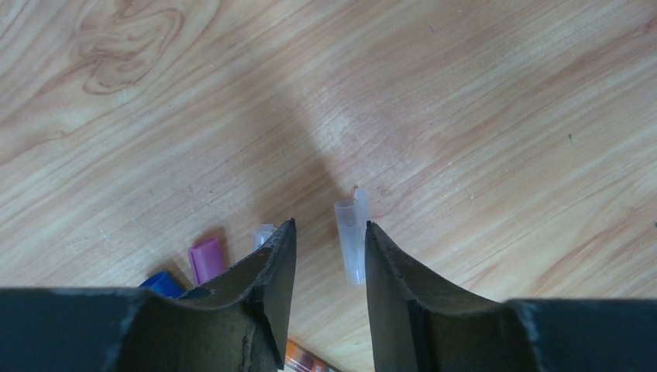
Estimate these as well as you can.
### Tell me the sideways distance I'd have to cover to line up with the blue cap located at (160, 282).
71 millimeters to the left.

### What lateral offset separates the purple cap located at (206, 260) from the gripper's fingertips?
52 millimeters to the left.

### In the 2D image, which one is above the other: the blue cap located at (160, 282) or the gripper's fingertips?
The gripper's fingertips.

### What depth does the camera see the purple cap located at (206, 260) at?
140 millimeters.

